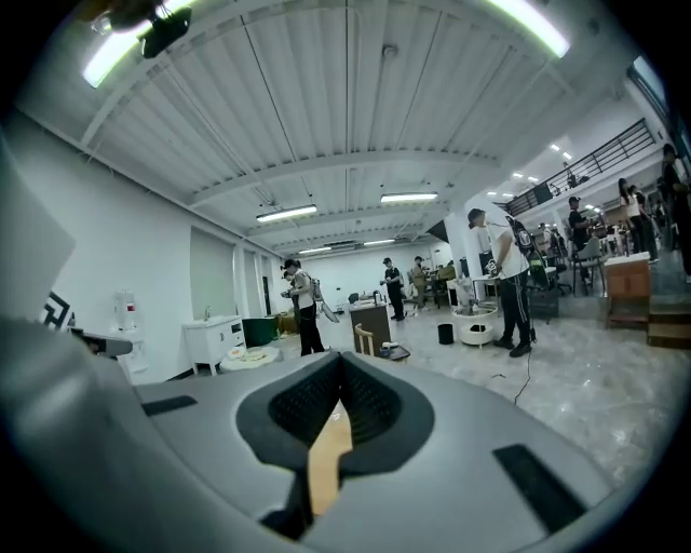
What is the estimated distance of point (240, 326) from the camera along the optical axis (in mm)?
2688

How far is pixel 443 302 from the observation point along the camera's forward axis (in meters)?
4.676

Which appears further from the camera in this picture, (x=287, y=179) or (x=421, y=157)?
(x=287, y=179)

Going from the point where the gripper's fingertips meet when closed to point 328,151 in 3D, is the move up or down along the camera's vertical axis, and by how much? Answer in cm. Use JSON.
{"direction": "up", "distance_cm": 170.1}

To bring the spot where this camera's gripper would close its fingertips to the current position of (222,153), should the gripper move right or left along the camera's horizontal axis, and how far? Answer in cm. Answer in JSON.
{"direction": "left", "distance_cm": 150.0}

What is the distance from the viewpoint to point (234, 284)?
3611mm

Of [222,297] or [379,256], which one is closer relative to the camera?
[222,297]

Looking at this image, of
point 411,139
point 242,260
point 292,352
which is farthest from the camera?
point 242,260

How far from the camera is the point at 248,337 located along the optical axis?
296.9 cm

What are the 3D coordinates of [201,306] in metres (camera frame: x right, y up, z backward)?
(-2.561, -0.600, -2.357)

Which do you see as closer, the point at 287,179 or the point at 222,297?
the point at 287,179

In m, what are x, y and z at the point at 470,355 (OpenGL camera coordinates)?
(1.505, -0.987, -1.524)

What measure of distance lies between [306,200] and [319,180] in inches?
25.07

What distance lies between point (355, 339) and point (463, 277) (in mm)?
3282

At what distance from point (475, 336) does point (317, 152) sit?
3184 mm

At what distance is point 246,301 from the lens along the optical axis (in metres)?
3.758

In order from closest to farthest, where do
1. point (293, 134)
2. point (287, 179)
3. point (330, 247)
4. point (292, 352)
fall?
1. point (293, 134)
2. point (287, 179)
3. point (292, 352)
4. point (330, 247)

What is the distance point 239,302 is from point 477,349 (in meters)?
4.721

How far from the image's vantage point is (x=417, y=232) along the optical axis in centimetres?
478.2

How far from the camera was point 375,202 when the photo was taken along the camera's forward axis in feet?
11.671

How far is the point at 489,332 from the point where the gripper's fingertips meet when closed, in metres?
2.517

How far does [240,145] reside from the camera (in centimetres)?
146.2

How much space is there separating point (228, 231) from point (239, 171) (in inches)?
77.59

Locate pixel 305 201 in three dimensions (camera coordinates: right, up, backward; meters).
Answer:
(-0.780, 1.450, -3.102)

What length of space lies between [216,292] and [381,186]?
12.963 ft

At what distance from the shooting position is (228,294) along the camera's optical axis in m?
3.243

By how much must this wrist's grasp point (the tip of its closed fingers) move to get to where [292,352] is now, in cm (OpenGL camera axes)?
(-92.9, -139.8, -261.4)
